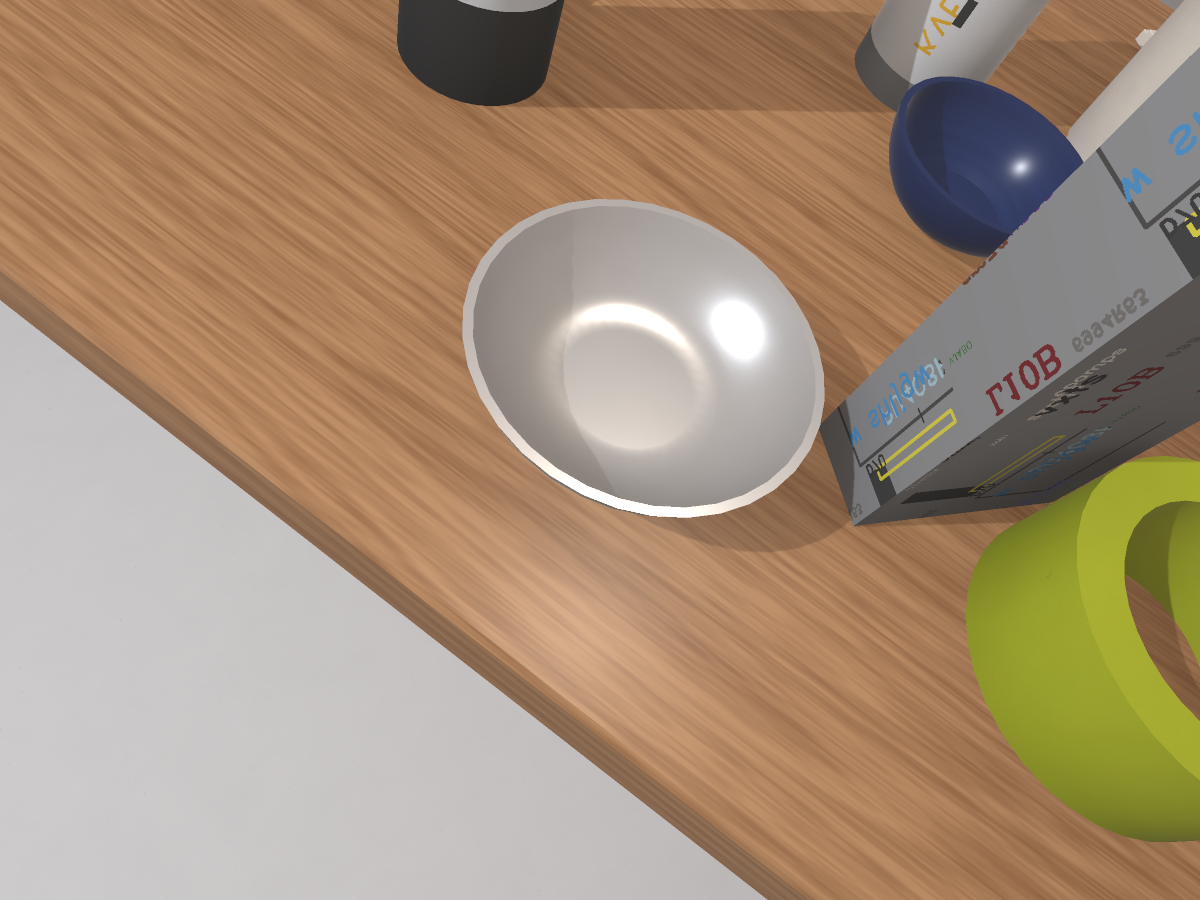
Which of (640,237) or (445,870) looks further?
(445,870)

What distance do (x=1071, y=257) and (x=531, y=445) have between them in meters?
0.141

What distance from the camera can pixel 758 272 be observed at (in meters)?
0.273

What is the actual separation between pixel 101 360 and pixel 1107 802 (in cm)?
31.6

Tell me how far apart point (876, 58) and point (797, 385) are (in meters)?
0.207

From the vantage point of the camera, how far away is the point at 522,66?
0.307m

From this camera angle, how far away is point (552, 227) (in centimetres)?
26.2

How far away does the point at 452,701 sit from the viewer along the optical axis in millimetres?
1033

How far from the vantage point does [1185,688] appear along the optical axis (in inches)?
10.85

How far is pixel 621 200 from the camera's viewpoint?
270 mm

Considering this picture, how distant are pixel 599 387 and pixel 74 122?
0.621 ft

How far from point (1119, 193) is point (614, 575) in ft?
0.507

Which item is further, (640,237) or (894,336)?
(894,336)

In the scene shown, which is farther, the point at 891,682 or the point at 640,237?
the point at 640,237

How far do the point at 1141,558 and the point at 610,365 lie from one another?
0.194m

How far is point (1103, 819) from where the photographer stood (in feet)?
0.787

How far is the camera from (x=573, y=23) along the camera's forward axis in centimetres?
35.4

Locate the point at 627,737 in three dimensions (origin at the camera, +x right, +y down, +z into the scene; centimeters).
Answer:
(0.7, 7.7, 22.1)

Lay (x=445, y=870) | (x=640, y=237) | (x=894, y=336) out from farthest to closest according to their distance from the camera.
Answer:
(x=445, y=870)
(x=894, y=336)
(x=640, y=237)

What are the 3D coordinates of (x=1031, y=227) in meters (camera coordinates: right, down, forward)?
(0.102, -0.053, 0.196)

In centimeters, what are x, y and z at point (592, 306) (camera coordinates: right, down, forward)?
(-0.3, -4.9, 27.8)

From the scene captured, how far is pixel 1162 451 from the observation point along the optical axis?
12.82 inches

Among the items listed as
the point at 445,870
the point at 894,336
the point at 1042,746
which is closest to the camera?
the point at 1042,746
